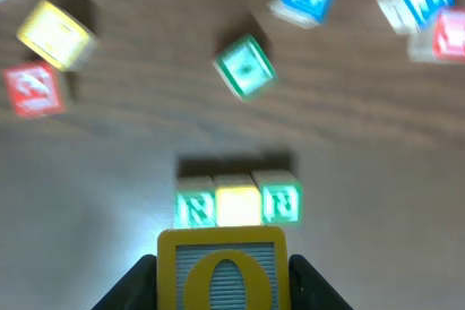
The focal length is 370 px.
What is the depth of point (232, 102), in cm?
27.8
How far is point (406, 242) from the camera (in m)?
0.318
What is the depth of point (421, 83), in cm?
29.0
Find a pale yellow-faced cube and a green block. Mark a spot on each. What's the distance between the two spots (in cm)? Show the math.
Pale yellow-faced cube: pixel (52, 33), depth ~ 22.9 cm
Green block: pixel (243, 66), depth ~ 24.5 cm
Offset in the image plane ~ 12.2 cm
Depth offset = 24.5 - 22.9 = 1.6 cm
Total distance = sqrt(offset in the image plane**2 + depth offset**2) = sqrt(12.2**2 + 1.6**2) = 12.3 cm
